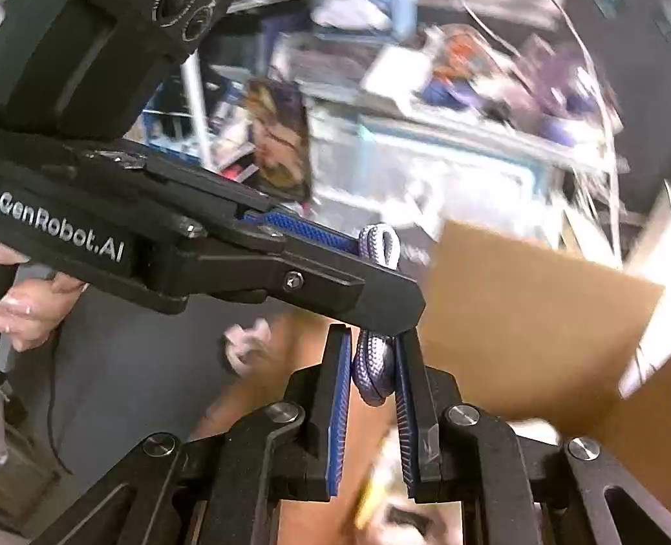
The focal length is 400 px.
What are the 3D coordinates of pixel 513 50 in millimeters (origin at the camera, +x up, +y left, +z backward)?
(269, -216, -396)

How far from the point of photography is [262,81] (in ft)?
1.398

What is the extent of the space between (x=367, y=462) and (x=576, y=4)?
51.2cm

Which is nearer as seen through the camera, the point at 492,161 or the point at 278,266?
the point at 278,266

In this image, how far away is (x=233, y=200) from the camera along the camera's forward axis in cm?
15.1

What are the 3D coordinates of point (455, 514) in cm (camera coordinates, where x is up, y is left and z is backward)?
(-14.2, -6.6, -19.2)

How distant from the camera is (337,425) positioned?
8.2 cm

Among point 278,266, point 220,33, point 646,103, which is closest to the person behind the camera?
point 278,266

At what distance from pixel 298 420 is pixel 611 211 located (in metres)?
0.498

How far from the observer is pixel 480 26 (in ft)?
1.329

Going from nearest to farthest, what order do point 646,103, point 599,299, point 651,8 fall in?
point 599,299, point 651,8, point 646,103

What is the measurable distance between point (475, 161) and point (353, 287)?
0.290 meters

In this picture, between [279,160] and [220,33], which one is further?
[220,33]

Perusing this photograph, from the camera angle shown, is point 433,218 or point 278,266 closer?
point 278,266

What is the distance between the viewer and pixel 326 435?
0.079m

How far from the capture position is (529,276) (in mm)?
183

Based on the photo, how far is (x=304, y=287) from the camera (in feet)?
0.335

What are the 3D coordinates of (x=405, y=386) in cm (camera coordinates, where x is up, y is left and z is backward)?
(-2.8, -1.7, -9.4)

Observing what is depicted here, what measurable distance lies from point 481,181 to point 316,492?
326 millimetres

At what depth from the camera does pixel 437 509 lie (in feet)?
0.689

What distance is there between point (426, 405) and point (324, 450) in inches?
0.99

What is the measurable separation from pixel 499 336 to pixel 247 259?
163 millimetres

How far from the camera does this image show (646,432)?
13.8 cm
